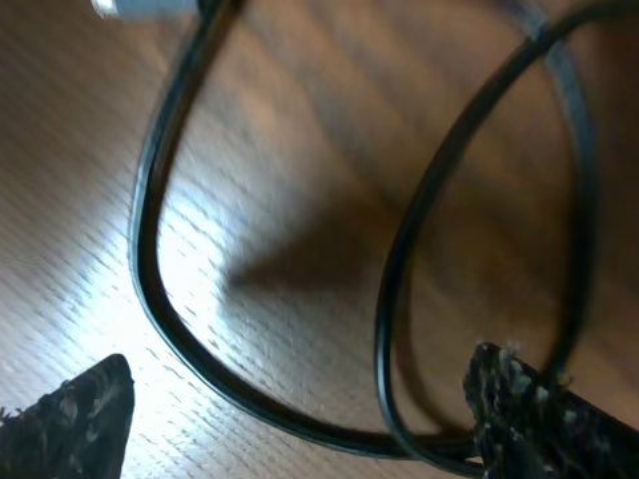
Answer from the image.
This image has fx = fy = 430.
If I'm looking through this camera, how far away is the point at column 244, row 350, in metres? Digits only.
0.127

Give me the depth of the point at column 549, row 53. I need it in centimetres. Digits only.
10.6

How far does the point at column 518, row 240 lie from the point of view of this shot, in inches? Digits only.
4.5

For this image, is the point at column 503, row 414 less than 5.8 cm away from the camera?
Nope

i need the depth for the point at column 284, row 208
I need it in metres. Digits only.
0.118

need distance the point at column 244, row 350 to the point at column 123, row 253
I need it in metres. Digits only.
0.046

